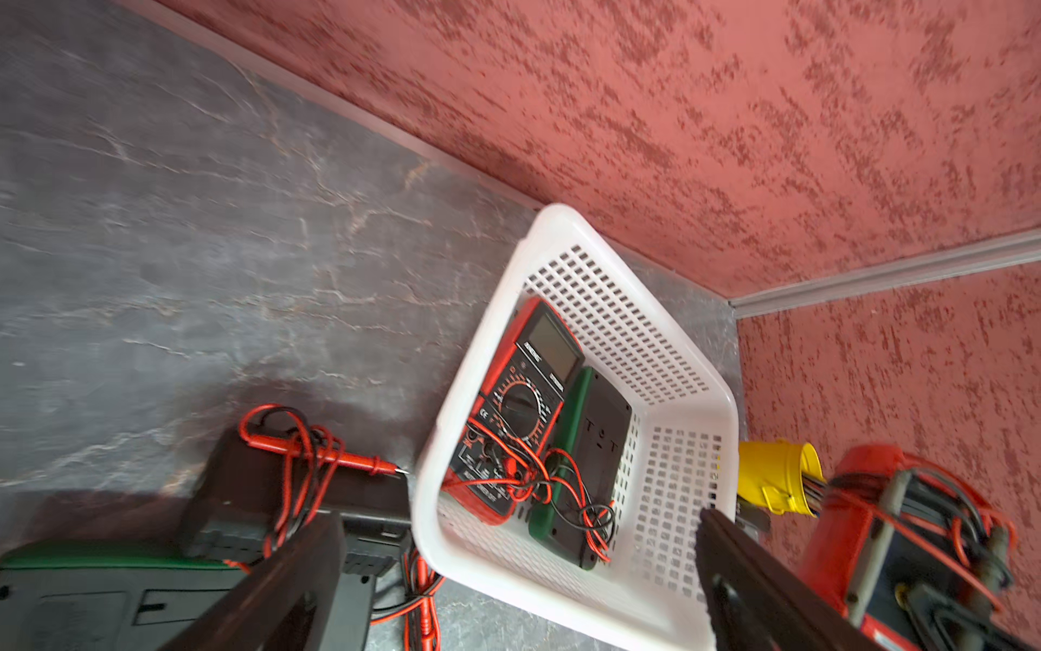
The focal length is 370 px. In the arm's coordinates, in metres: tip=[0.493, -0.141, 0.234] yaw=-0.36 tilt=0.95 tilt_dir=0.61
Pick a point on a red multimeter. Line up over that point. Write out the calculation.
Red multimeter: at (901, 541)
Where the gripper would land: (344, 472)
Error right in the picture ≈ 0.271 m
Error up in the picture ≈ -0.040 m
Picture right, in the arm's axes = (cos(yaw), sin(yaw)) = (cos(-0.36), sin(-0.36)) = (0.936, -0.352)
Picture up, in the arm's axes = (-sin(yaw), cos(yaw)) = (0.352, 0.936)
Move = error right × picture right + error up × picture up = 0.271 × (0.936, -0.352) + (-0.040) × (0.352, 0.936) = (0.240, -0.133) m
New position = tip + move = (0.493, -0.141) + (0.240, -0.133) = (0.733, -0.274) m
Length of the move = √(0.240² + (-0.133)²) = 0.274 m
Already lined up (within 0.02 m)? 0.274 ≥ 0.02, so no
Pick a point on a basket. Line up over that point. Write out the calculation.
Basket: at (563, 225)
Where the gripper would land: (344, 472)
Error right in the picture ≈ 0.135 m
Error up in the picture ≈ 0.177 m
Picture right, in the arm's axes = (cos(yaw), sin(yaw)) = (cos(-0.36), sin(-0.36)) = (0.936, -0.352)
Picture up, in the arm's axes = (-sin(yaw), cos(yaw)) = (0.352, 0.936)
Move = error right × picture right + error up × picture up = 0.135 × (0.936, -0.352) + 0.177 × (0.352, 0.936) = (0.189, 0.118) m
New position = tip + move = (0.493, -0.141) + (0.189, 0.118) = (0.682, -0.023) m
Length of the move = √(0.189² + 0.118²) = 0.223 m
Already lined up (within 0.02 m)? 0.223 ≥ 0.02, so no
